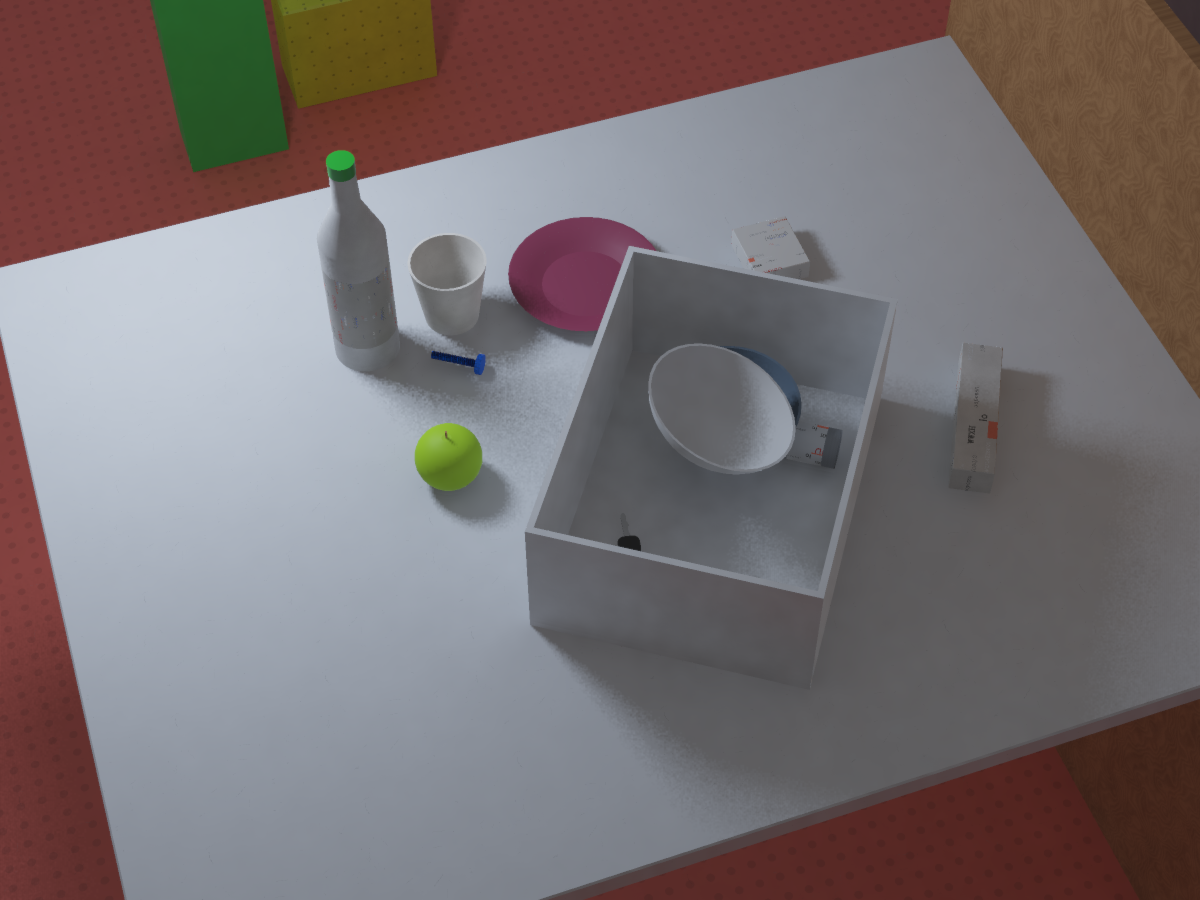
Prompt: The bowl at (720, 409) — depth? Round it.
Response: 2.2 meters.

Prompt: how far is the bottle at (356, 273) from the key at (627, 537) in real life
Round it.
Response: 0.4 meters.

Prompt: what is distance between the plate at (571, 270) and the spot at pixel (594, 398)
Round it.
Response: 0.3 meters.

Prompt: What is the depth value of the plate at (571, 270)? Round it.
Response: 2.4 meters.

